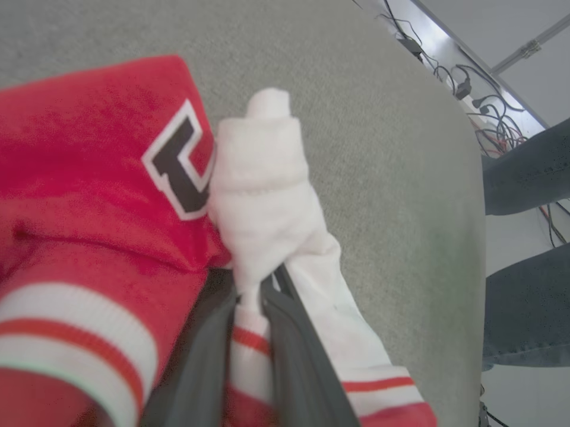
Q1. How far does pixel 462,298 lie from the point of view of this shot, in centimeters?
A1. 23.4 centimeters.

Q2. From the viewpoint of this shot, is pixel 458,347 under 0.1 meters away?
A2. Nope.

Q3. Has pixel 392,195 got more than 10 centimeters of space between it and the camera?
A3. Yep.

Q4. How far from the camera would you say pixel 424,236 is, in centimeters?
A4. 22.5 centimeters.

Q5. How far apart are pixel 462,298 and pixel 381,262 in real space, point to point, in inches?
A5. 3.7 inches.

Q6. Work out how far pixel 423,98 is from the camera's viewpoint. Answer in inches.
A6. 12.3 inches.

